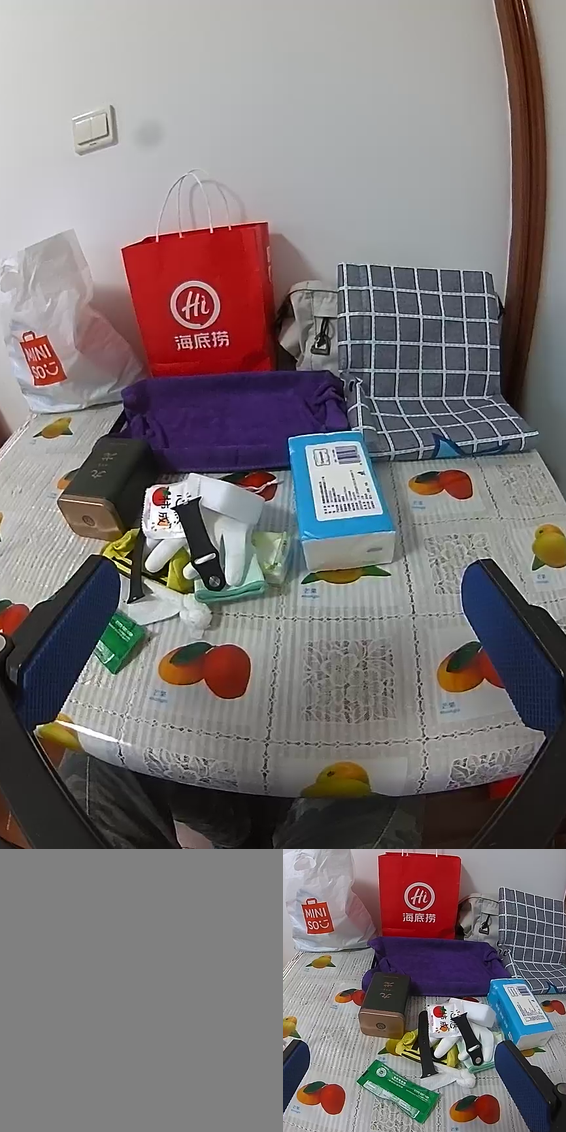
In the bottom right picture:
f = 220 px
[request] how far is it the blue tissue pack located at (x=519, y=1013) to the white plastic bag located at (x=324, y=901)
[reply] 515 millimeters.
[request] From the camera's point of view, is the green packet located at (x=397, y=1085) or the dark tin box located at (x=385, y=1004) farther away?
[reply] The dark tin box.
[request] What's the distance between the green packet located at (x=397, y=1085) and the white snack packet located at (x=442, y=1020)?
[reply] 130 millimeters.
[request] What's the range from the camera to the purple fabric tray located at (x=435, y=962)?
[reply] 602 millimeters.
